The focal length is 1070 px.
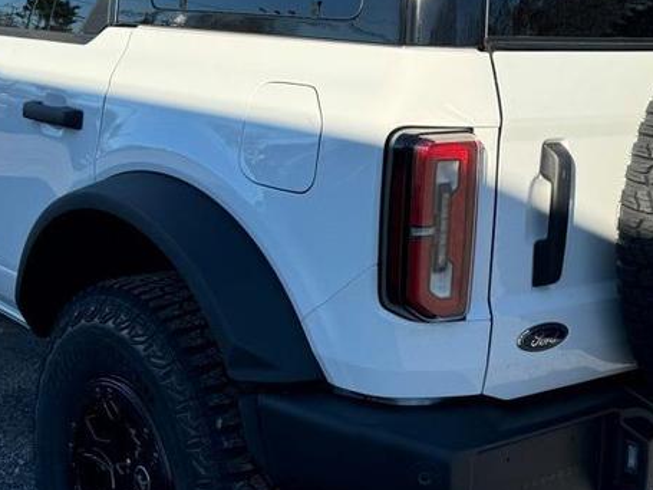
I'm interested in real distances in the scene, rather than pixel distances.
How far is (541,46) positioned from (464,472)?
2.64ft

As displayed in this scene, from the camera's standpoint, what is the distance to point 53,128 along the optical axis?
270 centimetres

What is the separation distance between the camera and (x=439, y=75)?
1.87 meters

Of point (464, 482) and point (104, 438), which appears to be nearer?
point (464, 482)

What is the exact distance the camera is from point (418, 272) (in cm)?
188

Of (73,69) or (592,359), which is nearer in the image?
(592,359)

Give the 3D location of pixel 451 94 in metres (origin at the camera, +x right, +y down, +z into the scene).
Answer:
(0.22, -0.27, 1.87)

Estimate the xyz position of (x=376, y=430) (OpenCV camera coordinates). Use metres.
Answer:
(0.09, 0.33, 1.93)

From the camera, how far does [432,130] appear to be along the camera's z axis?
1848mm

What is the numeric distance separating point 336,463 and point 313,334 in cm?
24

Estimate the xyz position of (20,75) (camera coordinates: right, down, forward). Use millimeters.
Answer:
(-823, -456, 2851)

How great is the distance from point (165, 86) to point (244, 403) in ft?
2.38

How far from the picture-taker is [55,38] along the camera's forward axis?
2789 mm

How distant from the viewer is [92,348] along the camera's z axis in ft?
7.87

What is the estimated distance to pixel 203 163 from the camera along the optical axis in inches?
86.7

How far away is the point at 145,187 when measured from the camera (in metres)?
2.31

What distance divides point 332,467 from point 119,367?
591mm

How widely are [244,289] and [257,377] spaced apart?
6.7 inches

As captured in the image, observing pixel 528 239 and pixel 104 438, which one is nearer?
pixel 528 239

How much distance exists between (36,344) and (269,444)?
9.23 feet

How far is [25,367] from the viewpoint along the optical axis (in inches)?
169
